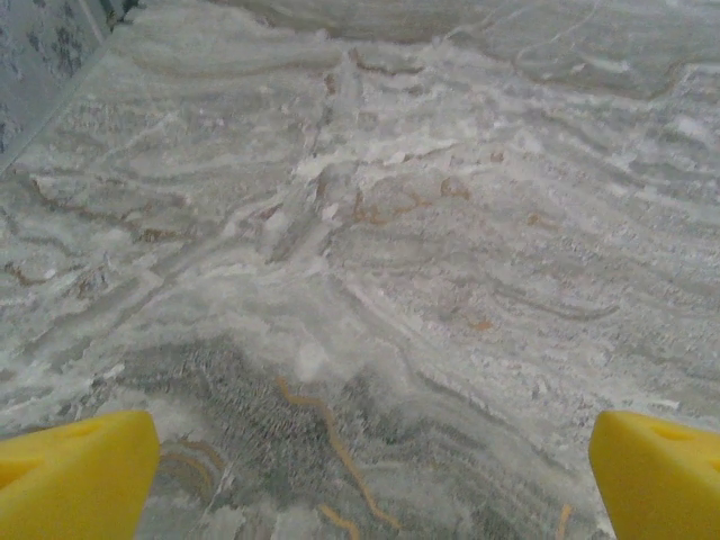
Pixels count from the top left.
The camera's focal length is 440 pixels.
The estimated depth of the point at (461, 163) from the camera is two hundred twenty-six millimetres.
A string stretched from the point at (558, 105) to the point at (234, 367) would measure two hundred twenty-six millimetres.
Checking the point at (168, 38) against the point at (477, 412), the one with less depth is the point at (477, 412).
For the point at (234, 367) versus the point at (558, 105), the deeper object is the point at (558, 105).
The point at (151, 404) sits one hundred fifty-five millimetres from the camera.
Looking through the camera, the point at (361, 380) is about one hundred fifty-nine millimetres away.
The segment joining the point at (461, 163) and the point at (477, 412) has a length of one hundred twenty-eight millimetres.
The Euclidean distance from the point at (151, 404) to the point at (168, 38) measures two hundred seventy-five millimetres.
